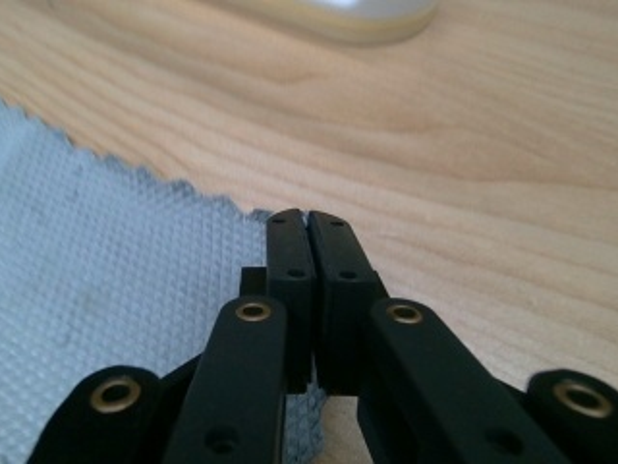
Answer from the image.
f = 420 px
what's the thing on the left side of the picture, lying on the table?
It's a light blue-grey textured cloth with a zigzag-cut edge.
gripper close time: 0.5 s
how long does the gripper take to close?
The gripper close time is 0.5 s.
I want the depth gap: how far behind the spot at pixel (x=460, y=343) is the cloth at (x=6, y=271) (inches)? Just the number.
2.0
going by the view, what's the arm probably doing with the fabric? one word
Grasping.
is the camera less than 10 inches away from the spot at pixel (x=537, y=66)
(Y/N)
Y
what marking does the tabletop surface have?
It has a light wood grain pattern.
